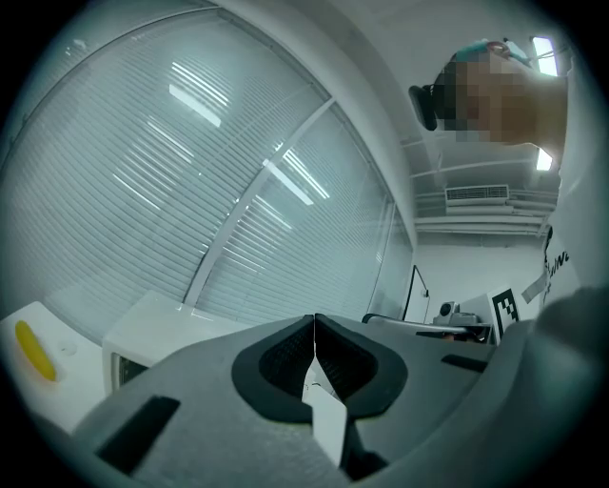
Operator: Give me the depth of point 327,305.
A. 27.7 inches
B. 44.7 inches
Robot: A
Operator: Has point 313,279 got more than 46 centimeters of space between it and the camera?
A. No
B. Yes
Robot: B
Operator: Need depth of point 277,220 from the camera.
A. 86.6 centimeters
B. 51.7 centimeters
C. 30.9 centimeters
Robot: B
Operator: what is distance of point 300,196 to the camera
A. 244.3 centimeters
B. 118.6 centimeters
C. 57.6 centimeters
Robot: C
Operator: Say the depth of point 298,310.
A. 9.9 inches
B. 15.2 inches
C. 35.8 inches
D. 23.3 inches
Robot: D
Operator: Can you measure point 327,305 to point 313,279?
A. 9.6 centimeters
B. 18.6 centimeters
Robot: B
